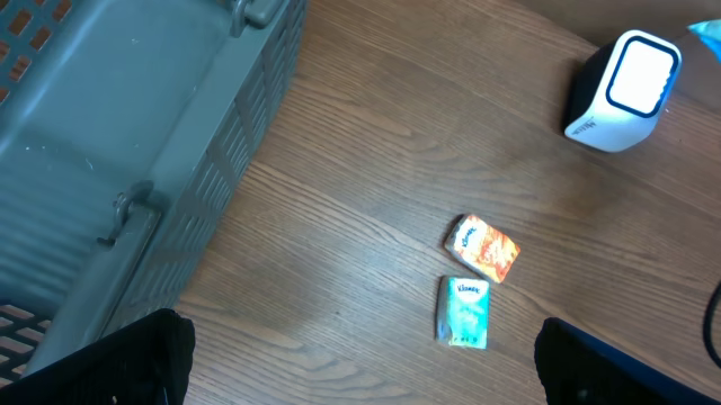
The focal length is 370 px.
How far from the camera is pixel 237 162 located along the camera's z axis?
1.099 feet

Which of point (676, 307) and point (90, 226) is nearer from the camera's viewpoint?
point (90, 226)

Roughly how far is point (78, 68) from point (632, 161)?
0.696 metres

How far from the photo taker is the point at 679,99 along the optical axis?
0.537m

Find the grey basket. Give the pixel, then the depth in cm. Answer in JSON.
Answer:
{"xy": [125, 125], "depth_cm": 38.4}

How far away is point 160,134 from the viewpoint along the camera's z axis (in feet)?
1.274

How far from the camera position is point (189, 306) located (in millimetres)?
390

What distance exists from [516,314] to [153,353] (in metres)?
0.445

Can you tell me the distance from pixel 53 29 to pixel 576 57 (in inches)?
25.09

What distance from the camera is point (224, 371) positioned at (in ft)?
1.265

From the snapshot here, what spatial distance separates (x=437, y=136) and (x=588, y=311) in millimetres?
294

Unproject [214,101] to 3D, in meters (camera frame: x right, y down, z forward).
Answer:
(-0.086, -0.059, 0.212)

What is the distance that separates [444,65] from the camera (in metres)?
0.484

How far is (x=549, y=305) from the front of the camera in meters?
0.455

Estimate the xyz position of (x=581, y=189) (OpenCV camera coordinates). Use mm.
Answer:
(294, -19, 488)

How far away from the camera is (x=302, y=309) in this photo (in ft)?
1.338

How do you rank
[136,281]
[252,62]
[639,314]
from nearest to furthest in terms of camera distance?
[136,281]
[252,62]
[639,314]

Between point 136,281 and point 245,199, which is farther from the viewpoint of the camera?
point 245,199
